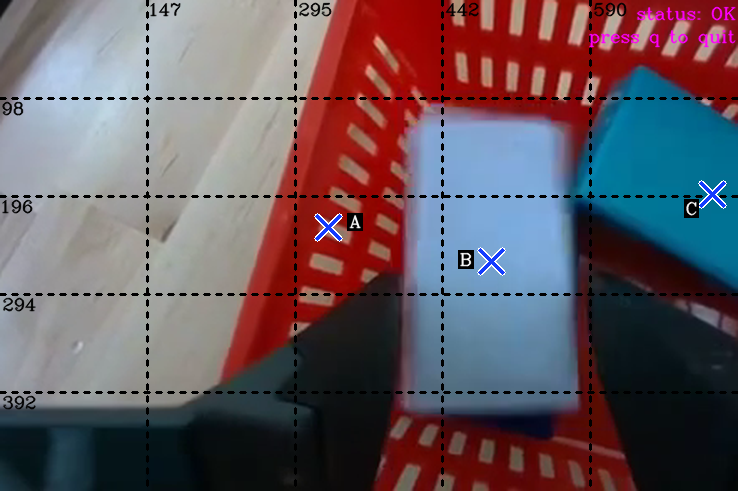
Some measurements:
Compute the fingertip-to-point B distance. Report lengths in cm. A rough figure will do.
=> roughly 1 centimeter
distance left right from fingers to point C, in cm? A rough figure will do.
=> right 5 centimeters
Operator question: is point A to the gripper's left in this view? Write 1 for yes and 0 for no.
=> 1
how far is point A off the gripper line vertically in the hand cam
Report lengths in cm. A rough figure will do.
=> up 1 centimeter
